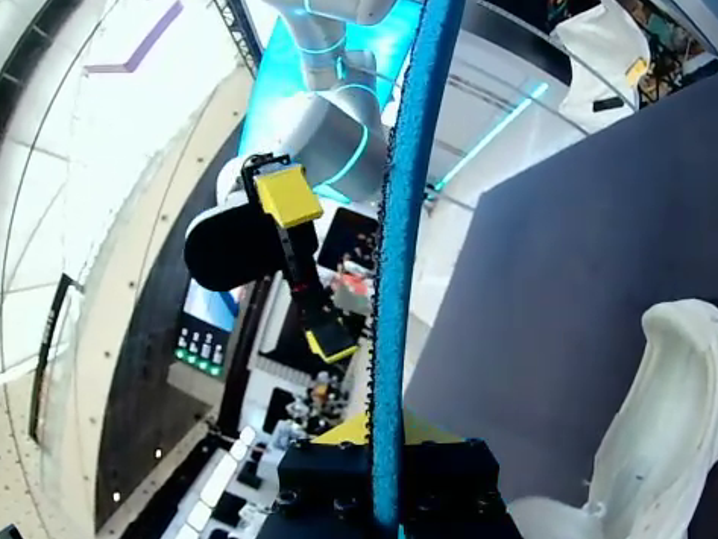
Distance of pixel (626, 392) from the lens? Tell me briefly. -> 0.22 m, roughly.
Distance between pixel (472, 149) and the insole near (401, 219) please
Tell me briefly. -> Looks like 4.76 m.
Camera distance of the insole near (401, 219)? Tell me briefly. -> I'd say 0.06 m.
